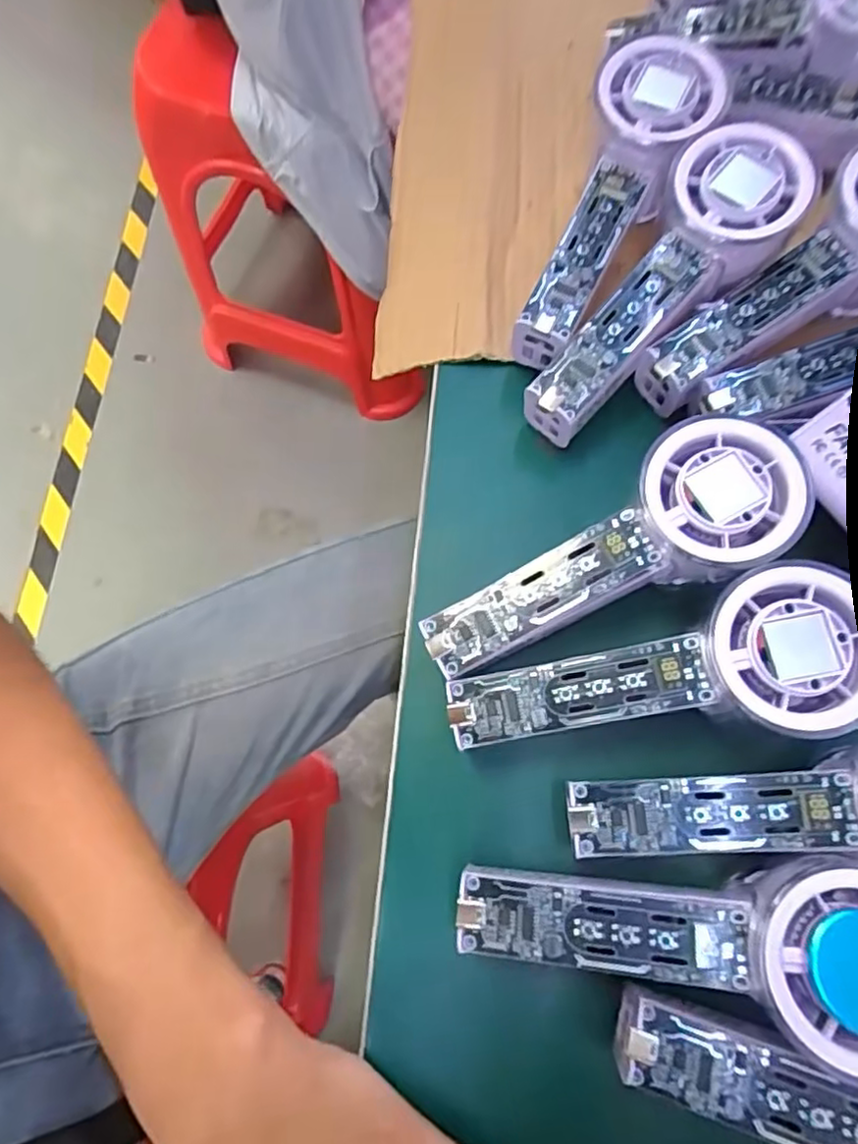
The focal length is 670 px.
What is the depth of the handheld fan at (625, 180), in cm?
29.8
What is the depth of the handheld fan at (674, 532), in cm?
25.4
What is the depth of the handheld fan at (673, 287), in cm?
28.5
